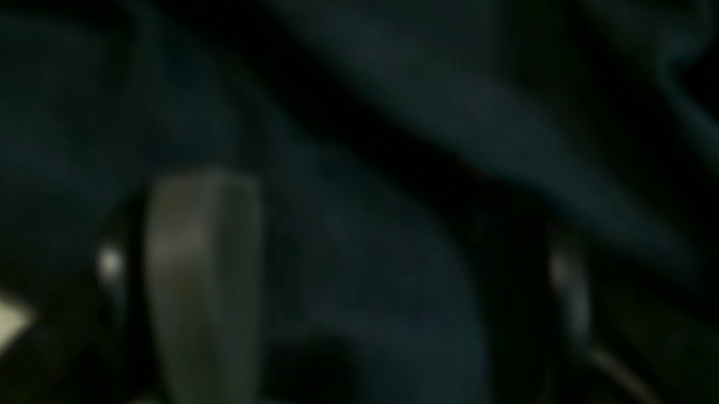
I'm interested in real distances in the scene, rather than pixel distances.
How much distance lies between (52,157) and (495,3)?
97mm

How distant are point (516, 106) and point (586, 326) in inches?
2.98

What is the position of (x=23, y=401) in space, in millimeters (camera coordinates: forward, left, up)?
(70, 31, -19)

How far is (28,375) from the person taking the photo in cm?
7.3

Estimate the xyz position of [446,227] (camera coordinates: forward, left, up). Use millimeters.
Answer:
(145, -17, -5)

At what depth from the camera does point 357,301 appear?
14.4 cm

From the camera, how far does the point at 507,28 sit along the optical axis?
0.169 m

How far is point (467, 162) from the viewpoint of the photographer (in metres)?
0.143

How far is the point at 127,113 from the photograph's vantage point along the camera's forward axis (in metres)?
0.154

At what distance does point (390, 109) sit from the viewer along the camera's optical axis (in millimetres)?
145

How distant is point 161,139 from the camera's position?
0.489 feet

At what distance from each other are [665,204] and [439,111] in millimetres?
46

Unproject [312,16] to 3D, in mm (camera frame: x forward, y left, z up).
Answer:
(150, 9, 35)

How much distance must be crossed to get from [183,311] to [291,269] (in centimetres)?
5.9

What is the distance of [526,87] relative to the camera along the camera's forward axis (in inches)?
6.24

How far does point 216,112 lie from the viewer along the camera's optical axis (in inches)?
5.95
